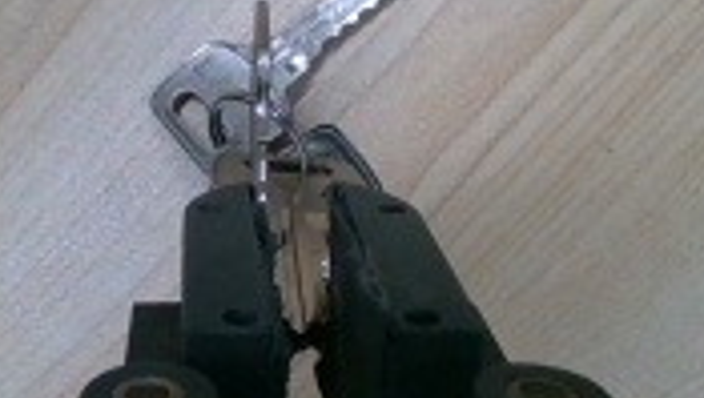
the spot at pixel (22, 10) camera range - 16 cm
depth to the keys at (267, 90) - 15 cm
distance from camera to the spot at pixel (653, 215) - 16 cm
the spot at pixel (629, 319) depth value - 16 cm
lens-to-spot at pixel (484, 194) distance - 16 cm
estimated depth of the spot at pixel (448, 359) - 8 cm
